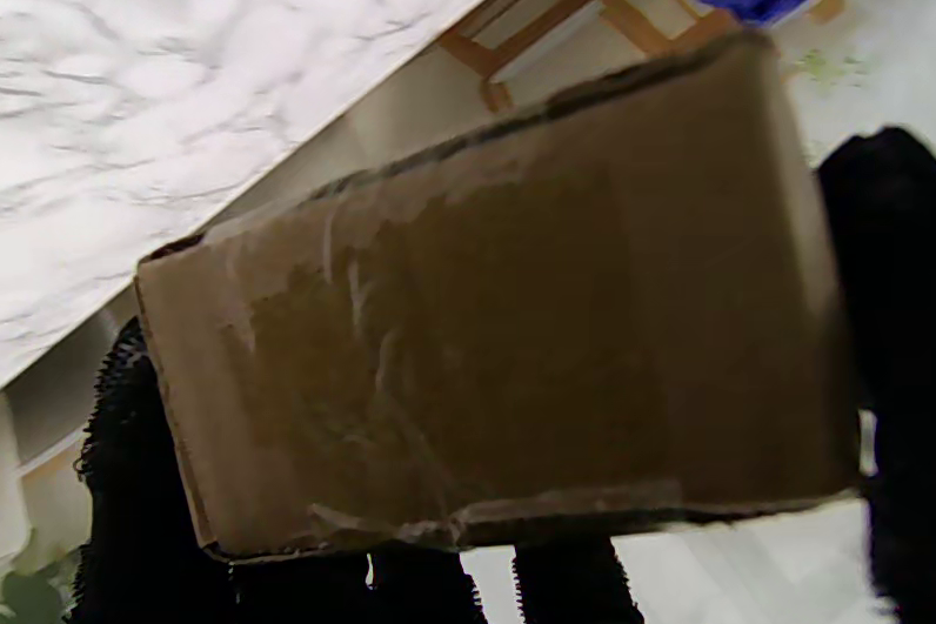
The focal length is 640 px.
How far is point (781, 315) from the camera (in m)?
0.062
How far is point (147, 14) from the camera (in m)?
0.259
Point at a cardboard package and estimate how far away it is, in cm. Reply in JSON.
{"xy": [503, 347], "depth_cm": 7.0}
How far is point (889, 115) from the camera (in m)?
0.606
